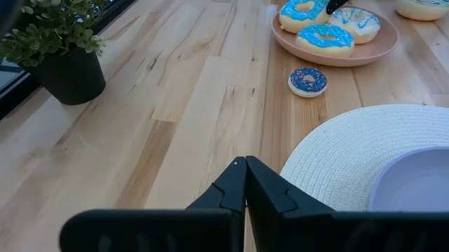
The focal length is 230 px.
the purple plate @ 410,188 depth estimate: 20 cm
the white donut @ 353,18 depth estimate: 35 cm
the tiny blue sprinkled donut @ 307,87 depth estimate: 28 cm
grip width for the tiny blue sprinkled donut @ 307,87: 5 cm
